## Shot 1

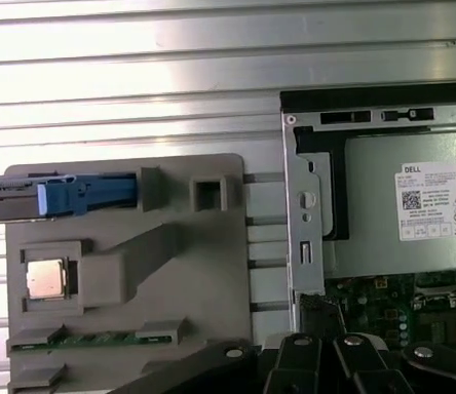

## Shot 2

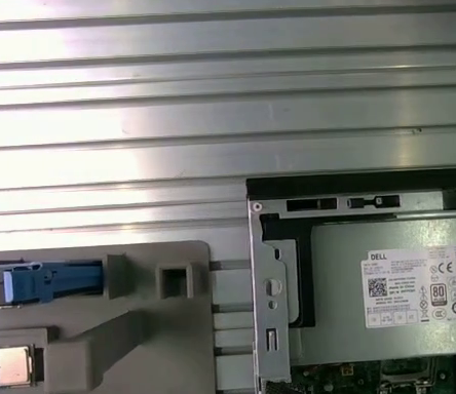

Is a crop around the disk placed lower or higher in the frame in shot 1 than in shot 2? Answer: Higher.
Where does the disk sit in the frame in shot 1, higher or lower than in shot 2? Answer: Higher.
